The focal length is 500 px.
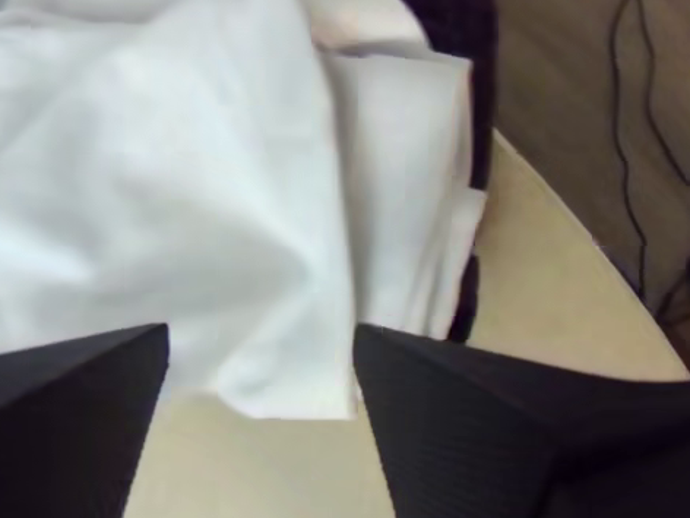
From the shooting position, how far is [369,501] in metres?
0.27

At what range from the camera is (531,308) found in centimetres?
22.0

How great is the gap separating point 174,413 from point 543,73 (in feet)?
3.06

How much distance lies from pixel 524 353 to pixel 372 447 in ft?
0.30

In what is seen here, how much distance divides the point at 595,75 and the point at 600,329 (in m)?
0.88

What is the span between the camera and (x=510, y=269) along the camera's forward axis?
0.22 metres

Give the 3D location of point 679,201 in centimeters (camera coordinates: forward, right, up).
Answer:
(89.4, 72.1, 9.8)

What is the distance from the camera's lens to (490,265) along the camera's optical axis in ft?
0.72

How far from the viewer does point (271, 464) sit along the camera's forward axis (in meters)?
0.27

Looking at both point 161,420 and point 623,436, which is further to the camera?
point 161,420

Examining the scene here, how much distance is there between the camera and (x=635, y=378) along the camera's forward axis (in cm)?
21.5

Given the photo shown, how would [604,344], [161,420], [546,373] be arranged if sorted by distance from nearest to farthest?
[546,373] < [604,344] < [161,420]

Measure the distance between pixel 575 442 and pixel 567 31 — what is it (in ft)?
3.47

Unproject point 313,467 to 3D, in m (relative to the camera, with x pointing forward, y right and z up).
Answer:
(0.268, -0.014, -0.118)

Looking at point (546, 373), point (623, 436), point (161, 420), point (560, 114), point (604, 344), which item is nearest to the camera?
point (623, 436)

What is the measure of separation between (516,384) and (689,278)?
3.736 feet

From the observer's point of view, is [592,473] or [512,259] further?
[512,259]

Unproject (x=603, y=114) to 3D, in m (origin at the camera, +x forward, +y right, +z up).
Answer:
(0.900, 0.538, 0.274)

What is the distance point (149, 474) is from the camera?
0.991 ft

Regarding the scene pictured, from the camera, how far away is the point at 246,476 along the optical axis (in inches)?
11.06

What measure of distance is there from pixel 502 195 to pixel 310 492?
7.65 inches

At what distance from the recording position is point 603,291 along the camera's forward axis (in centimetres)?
21.1

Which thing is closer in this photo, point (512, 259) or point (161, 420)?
point (512, 259)
